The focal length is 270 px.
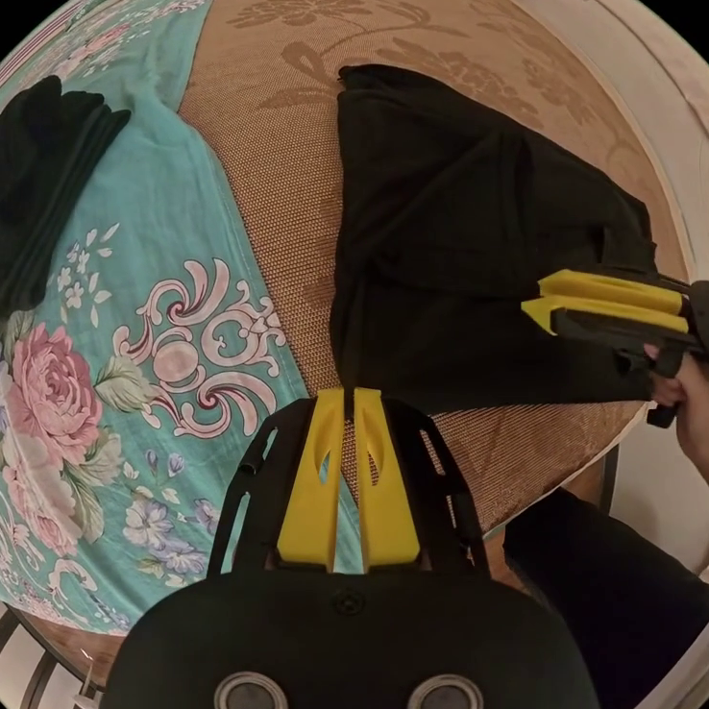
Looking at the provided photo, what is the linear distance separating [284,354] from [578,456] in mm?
393

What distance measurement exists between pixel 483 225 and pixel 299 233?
18.1 centimetres

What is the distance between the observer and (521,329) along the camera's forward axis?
0.256 m

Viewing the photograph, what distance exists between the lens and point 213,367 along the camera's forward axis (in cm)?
21.4

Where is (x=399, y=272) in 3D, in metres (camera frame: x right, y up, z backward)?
(0.040, 0.075, -0.240)

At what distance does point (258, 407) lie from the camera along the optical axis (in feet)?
0.721

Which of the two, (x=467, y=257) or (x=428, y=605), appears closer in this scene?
(x=428, y=605)

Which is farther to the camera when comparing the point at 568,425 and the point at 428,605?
the point at 568,425

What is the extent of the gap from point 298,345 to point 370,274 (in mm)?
89

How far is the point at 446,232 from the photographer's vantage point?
24.3 cm

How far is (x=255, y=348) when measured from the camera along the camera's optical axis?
22.4 centimetres

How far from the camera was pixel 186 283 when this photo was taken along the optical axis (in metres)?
0.213

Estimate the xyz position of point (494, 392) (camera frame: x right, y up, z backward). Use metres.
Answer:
(0.140, -0.035, -0.250)

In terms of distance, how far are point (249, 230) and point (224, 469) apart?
216 mm

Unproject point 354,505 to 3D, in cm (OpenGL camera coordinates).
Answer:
(0.0, -13.6, -22.2)

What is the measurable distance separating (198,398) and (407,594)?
222mm

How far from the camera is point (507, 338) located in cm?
25.5

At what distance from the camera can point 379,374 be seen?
0.247 meters

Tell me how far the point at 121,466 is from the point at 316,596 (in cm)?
28.2

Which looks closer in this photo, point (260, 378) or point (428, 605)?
point (428, 605)

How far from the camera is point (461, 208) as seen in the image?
0.799 ft
